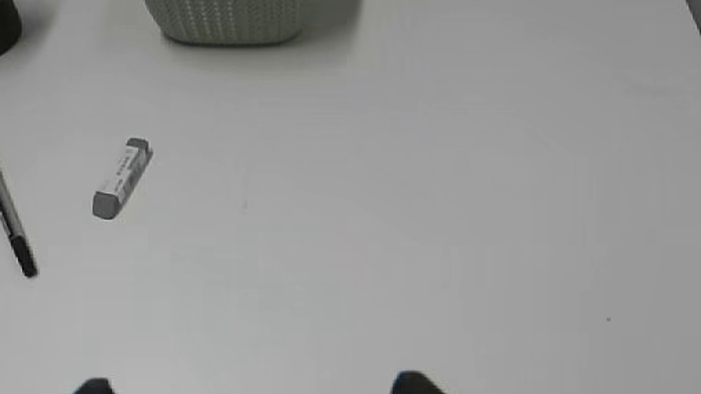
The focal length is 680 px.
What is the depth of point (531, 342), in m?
0.367
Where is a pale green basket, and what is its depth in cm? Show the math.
Pixel: (232, 8)
Edges: (151, 13), (309, 13)
Size in pixels = 309 − 151 = 158 px
Actual size ≈ 11.8 cm
Distance from the camera = focal length × actual size ÷ size in pixels = 680 × 11.8 ÷ 158 = 50.8 cm
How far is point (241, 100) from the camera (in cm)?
49.3
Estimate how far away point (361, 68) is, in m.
0.503
